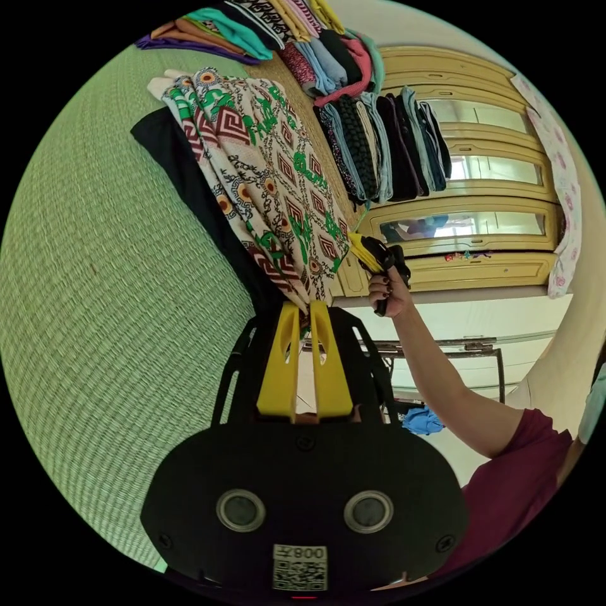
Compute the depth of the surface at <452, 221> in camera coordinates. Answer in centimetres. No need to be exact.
Around 115 cm.

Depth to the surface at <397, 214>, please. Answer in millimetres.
Around 1347 mm.

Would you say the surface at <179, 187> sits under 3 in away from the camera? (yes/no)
No.

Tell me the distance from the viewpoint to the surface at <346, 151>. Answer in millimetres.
Around 645 mm.

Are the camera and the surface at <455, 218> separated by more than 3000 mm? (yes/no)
No.

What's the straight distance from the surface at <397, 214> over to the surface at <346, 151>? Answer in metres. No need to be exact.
Around 0.94 m.

